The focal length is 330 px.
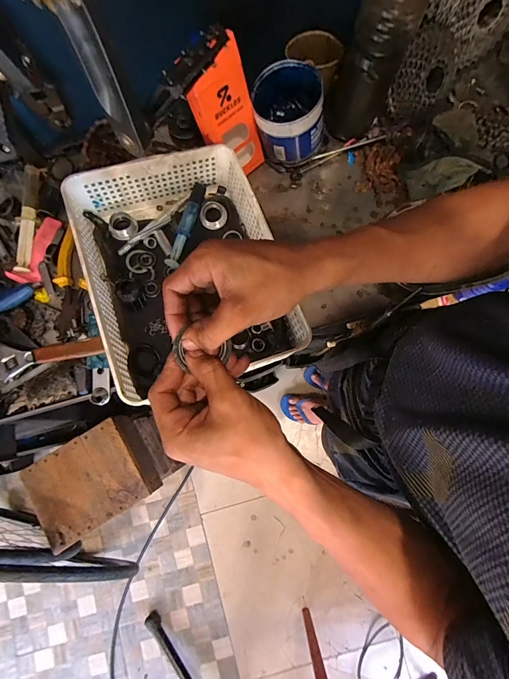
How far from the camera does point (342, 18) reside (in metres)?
0.447

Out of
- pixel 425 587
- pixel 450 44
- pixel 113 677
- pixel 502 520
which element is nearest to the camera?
pixel 502 520

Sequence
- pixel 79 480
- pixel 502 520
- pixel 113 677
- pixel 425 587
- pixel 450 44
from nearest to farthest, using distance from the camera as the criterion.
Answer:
1. pixel 502 520
2. pixel 425 587
3. pixel 450 44
4. pixel 79 480
5. pixel 113 677

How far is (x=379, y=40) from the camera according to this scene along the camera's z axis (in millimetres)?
400

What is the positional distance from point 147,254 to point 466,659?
54.6cm

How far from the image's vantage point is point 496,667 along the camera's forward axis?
0.216m

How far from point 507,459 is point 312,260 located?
184 millimetres

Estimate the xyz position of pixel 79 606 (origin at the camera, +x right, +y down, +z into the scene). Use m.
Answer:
(-0.660, 1.008, 1.239)

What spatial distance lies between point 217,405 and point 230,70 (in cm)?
43.8

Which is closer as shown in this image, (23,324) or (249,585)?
(23,324)

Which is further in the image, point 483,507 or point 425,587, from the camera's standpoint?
point 425,587

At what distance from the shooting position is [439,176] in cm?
52.2

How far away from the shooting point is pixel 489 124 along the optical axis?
0.552 m

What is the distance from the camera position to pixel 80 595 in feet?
4.143

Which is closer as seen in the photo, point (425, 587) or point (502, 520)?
point (502, 520)

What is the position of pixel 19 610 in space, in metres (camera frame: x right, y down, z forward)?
(-0.892, 1.028, 1.244)

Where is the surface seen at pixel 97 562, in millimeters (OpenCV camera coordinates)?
(-585, 826, 1218)

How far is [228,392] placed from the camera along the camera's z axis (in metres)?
0.251

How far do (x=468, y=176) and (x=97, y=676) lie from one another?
1.900 metres

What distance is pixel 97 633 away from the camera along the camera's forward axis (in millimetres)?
1232

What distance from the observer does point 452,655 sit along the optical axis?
24.8cm

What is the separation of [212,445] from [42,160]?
1.964 ft

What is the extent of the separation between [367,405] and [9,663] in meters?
1.723
